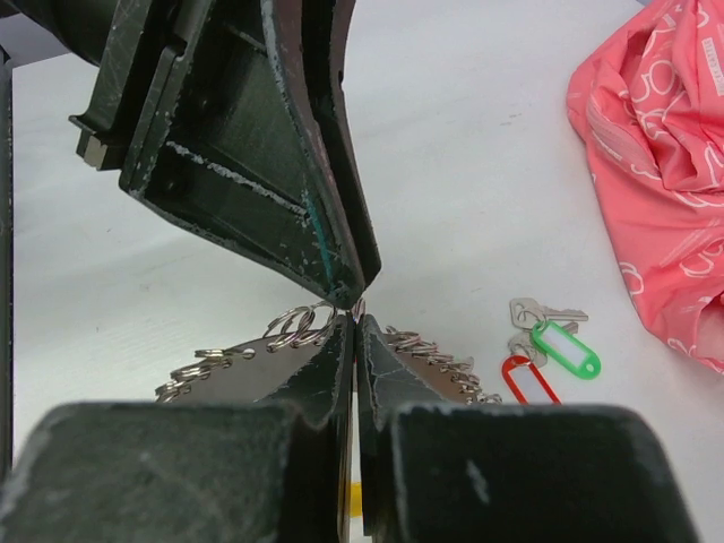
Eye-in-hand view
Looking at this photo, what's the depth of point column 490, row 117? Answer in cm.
41.9

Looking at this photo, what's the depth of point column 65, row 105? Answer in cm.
46.3

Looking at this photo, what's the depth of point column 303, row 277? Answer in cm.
15.4

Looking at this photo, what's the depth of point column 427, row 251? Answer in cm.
34.2

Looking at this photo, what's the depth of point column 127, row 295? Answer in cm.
33.5

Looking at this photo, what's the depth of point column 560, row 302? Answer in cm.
31.4

